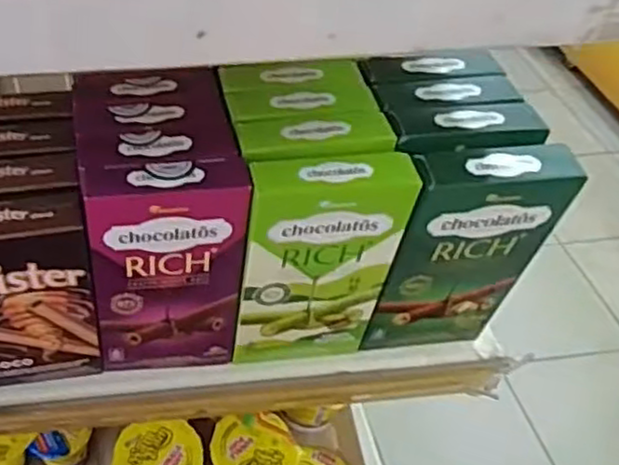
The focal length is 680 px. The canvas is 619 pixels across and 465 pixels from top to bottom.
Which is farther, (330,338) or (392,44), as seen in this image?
(330,338)

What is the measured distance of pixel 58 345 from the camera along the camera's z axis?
400mm

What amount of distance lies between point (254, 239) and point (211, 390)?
0.482 feet

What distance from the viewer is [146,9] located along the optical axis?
0.23 metres

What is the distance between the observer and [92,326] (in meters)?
0.40

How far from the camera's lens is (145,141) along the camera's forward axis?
0.36 m

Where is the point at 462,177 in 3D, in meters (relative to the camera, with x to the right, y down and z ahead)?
(0.074, -0.028, 0.377)

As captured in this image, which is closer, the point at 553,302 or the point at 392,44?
the point at 392,44

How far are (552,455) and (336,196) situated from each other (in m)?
1.55

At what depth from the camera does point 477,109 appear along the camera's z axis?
16.40 inches

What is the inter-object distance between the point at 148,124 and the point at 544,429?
1.60 metres

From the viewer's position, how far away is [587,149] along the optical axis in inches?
100.29

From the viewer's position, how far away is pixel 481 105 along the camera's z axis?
42.0 centimetres

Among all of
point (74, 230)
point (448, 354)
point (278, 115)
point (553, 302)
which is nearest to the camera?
point (74, 230)

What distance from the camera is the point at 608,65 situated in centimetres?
260.8

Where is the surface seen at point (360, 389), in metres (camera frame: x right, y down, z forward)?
(0.032, 0.112, 0.498)

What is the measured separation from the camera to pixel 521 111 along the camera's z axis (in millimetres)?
421

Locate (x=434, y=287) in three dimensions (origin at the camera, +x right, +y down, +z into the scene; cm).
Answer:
(7.1, 3.4, 44.0)

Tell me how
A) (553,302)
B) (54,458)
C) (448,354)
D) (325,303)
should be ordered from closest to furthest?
(325,303)
(448,354)
(54,458)
(553,302)

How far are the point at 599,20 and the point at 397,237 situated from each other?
0.495 feet

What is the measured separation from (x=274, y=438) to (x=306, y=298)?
0.23 meters

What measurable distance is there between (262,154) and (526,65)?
102.54 inches
